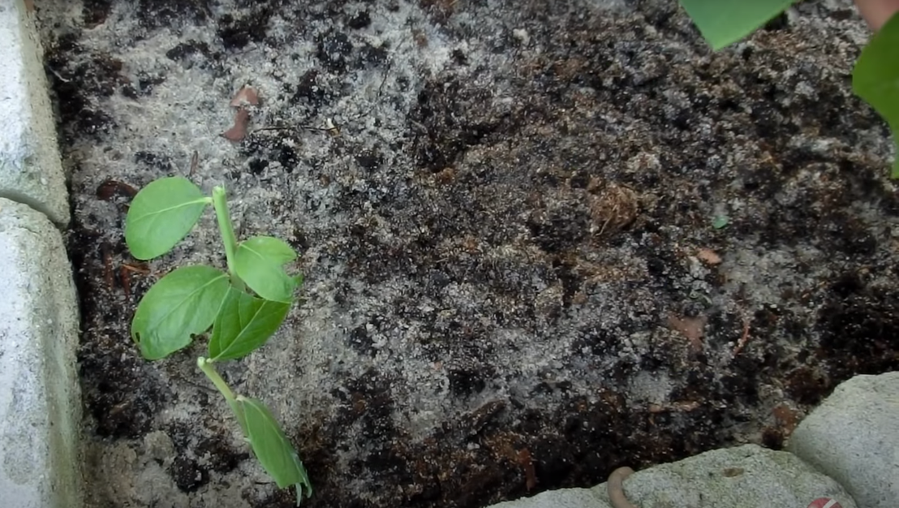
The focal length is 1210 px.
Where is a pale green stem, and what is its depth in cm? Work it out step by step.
Location: (226, 232)
Edge pixels: (217, 186), (238, 289)
Size in the image = sqrt((238 - 217)^2 + (289 - 186)^2) = 105 px
Physical size ≈ 7.2 cm
Depth = focal length * physical size / size in the image = 1210 * 7.2 / 105 = 83.0 cm
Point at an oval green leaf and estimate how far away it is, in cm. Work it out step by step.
Location: (273, 447)
Edge pixels: (240, 396), (302, 498)
Size in the image = sqrt((302 - 240)^2 + (498 - 396)^2) = 119 px
Physical size ≈ 8.5 cm
Depth = focal length * physical size / size in the image = 1210 * 8.5 / 119 = 86.4 cm
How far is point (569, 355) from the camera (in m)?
1.028
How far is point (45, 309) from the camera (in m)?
0.940
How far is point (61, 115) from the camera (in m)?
1.078
